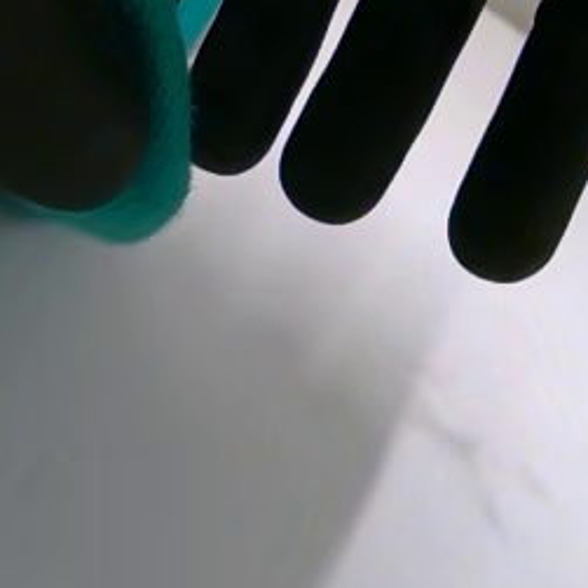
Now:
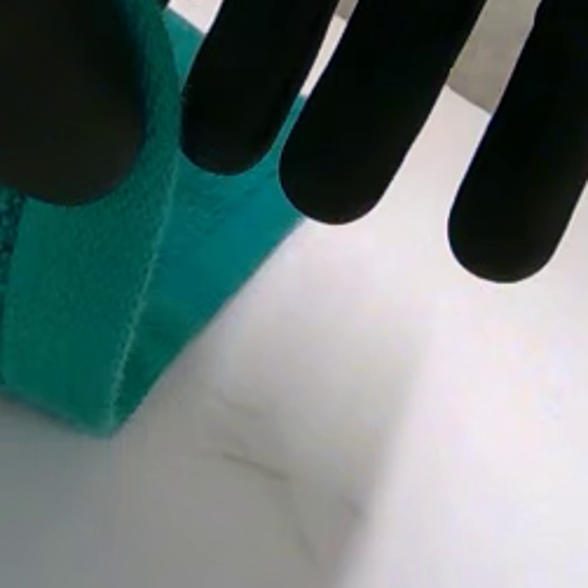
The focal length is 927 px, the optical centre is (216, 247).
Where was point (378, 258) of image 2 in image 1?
hidden
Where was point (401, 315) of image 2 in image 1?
[556, 296]
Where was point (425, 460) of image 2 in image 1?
out of view
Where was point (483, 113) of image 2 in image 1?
out of view
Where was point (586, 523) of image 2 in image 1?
out of view
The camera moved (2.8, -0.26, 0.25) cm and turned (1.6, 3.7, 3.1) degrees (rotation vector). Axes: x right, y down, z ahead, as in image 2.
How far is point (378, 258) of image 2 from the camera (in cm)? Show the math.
Match in image 1: hidden, so can't triangulate
Estimated depth: about 29.5 cm
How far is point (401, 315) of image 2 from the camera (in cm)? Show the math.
Match in image 1: (556, 296)
Lens distortion: small
Corrected for the turn = (556, 296) rotated by (-1.6, -3.7, -3.1) degrees = (493, 304)
Parallax in x = 493 - 401 = 92 px
Pixels from centre = 493 - 216 = 277 px
Depth = (focal length * move right - pixels from centre * move ahead) / parallax = (927 * 2.8 - 277 * 0.25) / 92 = (2595.6 - 69.25) / 92 = 2526.35 / 92 = 27.5 cm
